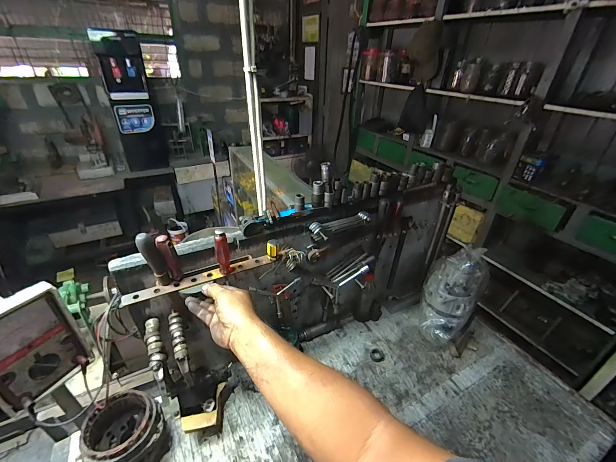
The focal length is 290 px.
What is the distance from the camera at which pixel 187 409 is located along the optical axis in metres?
0.617

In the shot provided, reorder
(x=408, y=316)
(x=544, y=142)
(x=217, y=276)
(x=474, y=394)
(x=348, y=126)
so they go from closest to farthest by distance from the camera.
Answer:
(x=217, y=276)
(x=474, y=394)
(x=408, y=316)
(x=544, y=142)
(x=348, y=126)

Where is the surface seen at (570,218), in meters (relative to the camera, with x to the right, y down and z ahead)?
(1.059, -0.048, 1.143)

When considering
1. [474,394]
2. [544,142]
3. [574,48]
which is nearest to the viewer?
[474,394]

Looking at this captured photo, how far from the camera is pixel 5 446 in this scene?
2.096 ft

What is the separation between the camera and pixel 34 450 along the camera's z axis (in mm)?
636

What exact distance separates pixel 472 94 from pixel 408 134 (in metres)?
0.453

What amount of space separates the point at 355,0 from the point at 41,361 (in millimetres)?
2856

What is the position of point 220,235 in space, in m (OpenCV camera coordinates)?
(-0.156, 0.009, 0.520)

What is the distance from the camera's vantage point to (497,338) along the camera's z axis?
859mm

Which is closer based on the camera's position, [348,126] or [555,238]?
[555,238]

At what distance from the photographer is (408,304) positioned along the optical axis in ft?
3.043

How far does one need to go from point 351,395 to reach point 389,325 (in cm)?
56.9

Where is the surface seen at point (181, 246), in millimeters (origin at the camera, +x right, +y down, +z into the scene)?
(-240, 30, 552)

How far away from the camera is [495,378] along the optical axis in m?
0.747

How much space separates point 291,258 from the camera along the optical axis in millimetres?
609

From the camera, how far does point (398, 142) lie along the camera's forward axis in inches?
75.09

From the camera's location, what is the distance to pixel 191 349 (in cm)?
68.9

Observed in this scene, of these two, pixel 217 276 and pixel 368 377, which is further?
pixel 368 377

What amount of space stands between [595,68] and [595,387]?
124.9 cm

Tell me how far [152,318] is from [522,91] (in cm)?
157.8

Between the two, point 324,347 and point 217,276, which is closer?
point 217,276

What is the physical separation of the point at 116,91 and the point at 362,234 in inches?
97.55
